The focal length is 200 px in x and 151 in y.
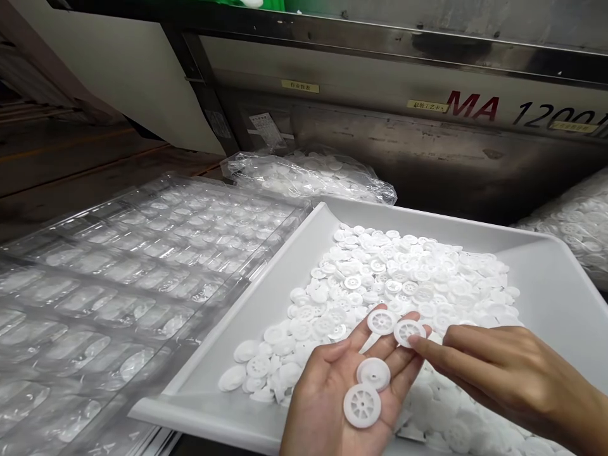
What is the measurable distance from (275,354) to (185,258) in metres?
0.228

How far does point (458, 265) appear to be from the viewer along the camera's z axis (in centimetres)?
31.0

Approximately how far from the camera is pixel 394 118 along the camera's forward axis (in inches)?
14.80

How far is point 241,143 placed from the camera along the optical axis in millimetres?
578

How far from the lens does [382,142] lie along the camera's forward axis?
42.2 centimetres

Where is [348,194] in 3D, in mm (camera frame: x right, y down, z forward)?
(88, -91, 403)

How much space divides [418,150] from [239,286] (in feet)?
1.587

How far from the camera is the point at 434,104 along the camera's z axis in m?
0.324

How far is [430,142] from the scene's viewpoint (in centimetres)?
37.7

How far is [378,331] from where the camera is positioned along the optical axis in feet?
0.579

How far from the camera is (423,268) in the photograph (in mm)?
308

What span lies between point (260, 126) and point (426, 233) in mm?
493

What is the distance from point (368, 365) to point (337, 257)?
0.230 meters

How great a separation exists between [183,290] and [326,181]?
31.3 centimetres

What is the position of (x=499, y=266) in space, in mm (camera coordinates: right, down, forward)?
(370, 102, 307)

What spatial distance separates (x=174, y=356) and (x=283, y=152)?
507mm

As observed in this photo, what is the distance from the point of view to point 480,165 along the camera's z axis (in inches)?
14.49

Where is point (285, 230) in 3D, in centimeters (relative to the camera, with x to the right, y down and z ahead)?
(-3.1, 0.6, 40.8)
